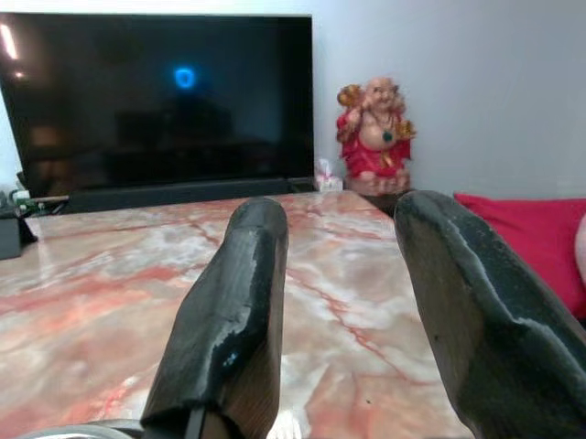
- From where this photo was taken, how far away is the spot at pixel <507, 205>?
- 89.8 cm
- Can you see whether the spot at pixel <318, 229> or the spot at pixel <318, 327> is farther from the camera?
- The spot at pixel <318, 229>
- How far is the spot at pixel <304, 248> beyond the spot at pixel <409, 410> as seen from the camera?
- 29.3 cm
- Where along the depth axis is the spot at pixel <76, 236>, counting from the camera?
- 66.9 cm
